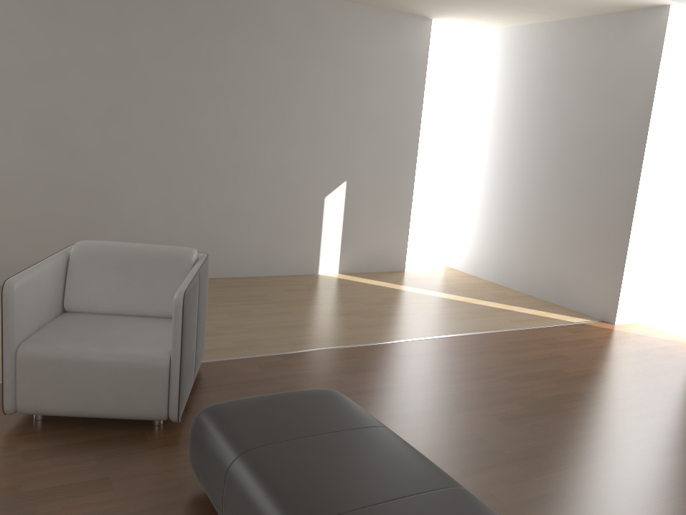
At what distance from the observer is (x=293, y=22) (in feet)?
18.5

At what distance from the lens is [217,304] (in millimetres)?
4943

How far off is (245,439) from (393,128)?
4.73 m

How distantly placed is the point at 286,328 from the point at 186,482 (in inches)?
81.4

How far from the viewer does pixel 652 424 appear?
3.45 m

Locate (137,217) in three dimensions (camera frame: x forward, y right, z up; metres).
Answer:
(5.33, -1.73, 0.33)

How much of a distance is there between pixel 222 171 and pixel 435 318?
225cm

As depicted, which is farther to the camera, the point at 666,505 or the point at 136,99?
the point at 136,99

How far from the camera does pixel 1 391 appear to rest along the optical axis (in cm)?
312

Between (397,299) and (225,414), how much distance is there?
338 centimetres

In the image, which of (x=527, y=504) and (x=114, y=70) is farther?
(x=114, y=70)

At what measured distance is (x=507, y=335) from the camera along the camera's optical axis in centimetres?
483

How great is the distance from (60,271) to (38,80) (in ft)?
7.42

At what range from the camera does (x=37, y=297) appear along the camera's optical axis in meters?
2.92

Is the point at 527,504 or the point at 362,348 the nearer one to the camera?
the point at 527,504

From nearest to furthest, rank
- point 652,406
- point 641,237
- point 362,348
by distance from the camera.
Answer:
point 652,406
point 362,348
point 641,237

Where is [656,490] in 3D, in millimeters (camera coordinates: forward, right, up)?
(2760, 1348, -1004)

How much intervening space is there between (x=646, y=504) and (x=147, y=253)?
8.53ft

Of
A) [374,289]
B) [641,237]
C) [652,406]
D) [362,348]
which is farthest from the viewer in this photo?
[374,289]

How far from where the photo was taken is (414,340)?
452 cm

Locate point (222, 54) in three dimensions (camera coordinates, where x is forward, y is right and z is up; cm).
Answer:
(539, -103, 172)

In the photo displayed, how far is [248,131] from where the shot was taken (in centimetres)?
565

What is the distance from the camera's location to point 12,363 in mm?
2720
